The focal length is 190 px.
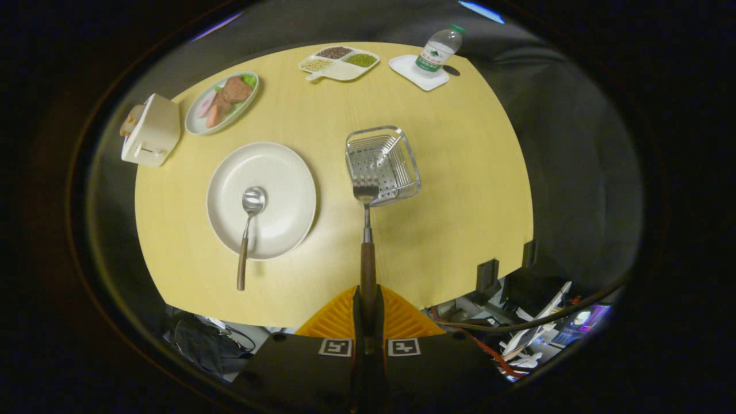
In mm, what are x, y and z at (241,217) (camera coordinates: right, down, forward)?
(-221, 4, 265)

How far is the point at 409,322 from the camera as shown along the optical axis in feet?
0.283

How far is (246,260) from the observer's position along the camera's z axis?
272mm

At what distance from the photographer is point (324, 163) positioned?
29.3 centimetres

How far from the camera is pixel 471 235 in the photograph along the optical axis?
32.4 centimetres

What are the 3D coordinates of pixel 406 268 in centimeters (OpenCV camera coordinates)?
(6.0, 10.4, 30.5)

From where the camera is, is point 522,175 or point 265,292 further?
point 522,175

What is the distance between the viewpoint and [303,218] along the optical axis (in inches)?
10.78

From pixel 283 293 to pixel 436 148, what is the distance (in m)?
0.408

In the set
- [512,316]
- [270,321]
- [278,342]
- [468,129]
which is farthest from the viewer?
[512,316]

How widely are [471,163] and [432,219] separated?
0.159 meters

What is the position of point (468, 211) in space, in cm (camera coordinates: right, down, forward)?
(18.5, -0.8, 32.4)

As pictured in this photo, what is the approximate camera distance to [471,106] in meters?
0.332

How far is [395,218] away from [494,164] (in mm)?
269

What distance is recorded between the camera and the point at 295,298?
0.279m

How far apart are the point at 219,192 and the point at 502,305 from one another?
1.923m

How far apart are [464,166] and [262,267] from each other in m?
0.429

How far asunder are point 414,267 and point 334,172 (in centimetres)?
22.7

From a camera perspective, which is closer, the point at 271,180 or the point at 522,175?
the point at 271,180

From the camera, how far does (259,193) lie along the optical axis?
10.59 inches

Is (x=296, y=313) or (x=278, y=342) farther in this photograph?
(x=296, y=313)

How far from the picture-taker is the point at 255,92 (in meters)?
0.242

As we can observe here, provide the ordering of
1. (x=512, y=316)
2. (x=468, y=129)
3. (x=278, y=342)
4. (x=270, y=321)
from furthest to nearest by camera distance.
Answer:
1. (x=512, y=316)
2. (x=468, y=129)
3. (x=270, y=321)
4. (x=278, y=342)
